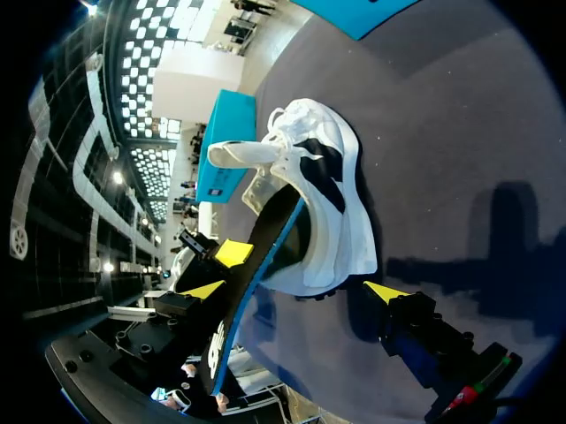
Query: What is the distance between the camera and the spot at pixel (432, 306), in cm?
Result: Estimated at 6 centimeters.
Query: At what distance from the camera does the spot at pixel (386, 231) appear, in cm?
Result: It's 19 centimeters away.
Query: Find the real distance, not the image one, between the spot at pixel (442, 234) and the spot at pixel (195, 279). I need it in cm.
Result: Best guess: 30 centimeters.
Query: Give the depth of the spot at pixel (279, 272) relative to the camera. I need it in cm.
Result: It's roughly 16 centimeters from the lens.
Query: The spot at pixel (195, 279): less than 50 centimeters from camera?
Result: yep
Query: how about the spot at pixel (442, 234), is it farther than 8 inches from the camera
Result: nope
